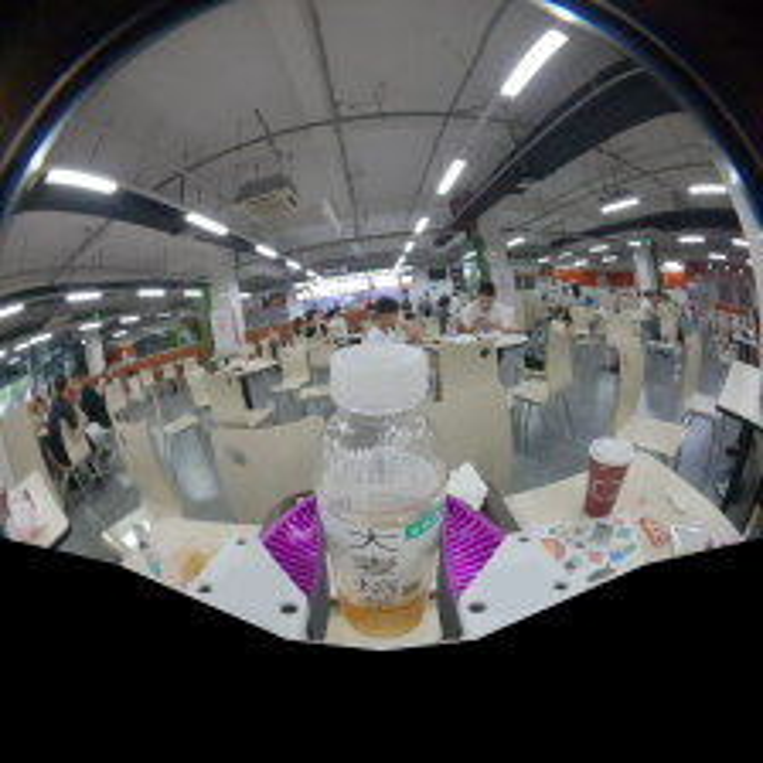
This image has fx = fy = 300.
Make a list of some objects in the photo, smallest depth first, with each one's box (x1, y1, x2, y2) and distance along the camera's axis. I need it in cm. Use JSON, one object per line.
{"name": "sticker sheet", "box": [528, 514, 644, 586], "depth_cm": 30.3}
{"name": "red paper cup", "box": [582, 439, 634, 518], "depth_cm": 33.8}
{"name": "beige chair", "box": [211, 416, 324, 525], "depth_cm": 74.1}
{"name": "beige chair", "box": [426, 385, 514, 497], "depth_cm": 77.7}
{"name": "beige chair", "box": [102, 422, 184, 559], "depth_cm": 97.9}
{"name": "beige chair", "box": [508, 327, 576, 439], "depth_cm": 183.0}
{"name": "beige chair", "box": [204, 375, 272, 429], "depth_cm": 197.4}
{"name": "ceiling light", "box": [436, 160, 467, 194], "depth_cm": 320.9}
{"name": "ceiling air conditioner", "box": [235, 174, 300, 218], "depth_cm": 335.6}

